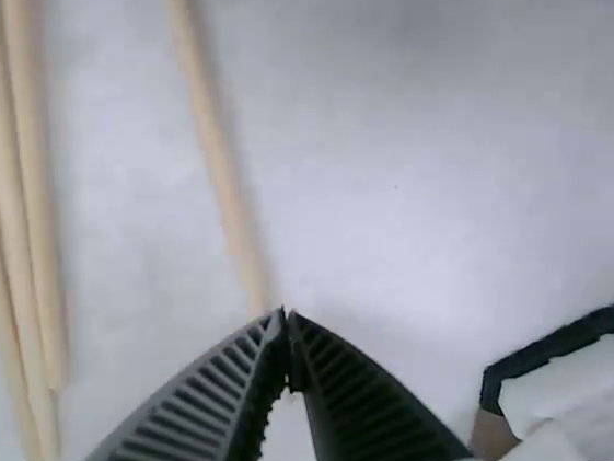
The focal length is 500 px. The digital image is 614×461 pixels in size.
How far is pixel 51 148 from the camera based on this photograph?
0.378 ft

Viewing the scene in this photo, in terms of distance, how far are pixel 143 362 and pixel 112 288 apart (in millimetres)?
27

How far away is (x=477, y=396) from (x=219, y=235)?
97 millimetres

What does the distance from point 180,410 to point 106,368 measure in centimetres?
6.2

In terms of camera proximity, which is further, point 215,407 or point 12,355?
point 12,355

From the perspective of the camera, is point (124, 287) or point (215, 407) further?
point (124, 287)

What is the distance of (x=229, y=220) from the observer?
12.6 cm

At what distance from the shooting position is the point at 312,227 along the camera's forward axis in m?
0.128

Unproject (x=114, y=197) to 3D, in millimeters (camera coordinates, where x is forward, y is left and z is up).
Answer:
(122, 47, 8)

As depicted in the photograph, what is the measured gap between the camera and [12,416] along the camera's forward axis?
0.153 metres

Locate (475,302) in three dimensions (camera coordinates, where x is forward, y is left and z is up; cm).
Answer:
(14.1, -4.8, -2.0)

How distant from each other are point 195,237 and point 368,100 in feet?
0.180

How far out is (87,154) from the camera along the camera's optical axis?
0.116 meters

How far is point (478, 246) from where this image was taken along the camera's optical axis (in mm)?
133

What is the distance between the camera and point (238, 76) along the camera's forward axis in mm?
110

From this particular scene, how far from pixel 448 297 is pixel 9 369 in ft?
0.420

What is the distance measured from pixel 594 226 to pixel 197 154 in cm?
10.4

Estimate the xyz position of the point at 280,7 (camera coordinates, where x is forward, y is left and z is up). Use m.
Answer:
(0.104, 0.005, 0.046)

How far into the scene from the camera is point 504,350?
5.87 inches

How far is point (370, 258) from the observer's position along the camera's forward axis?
134 mm
